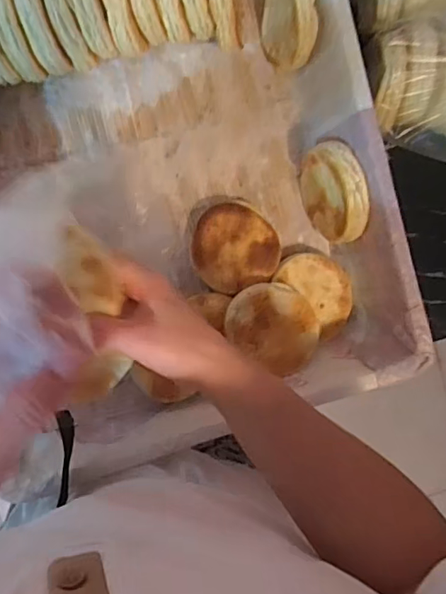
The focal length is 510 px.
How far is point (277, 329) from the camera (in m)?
0.517
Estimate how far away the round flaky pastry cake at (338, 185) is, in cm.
52.4
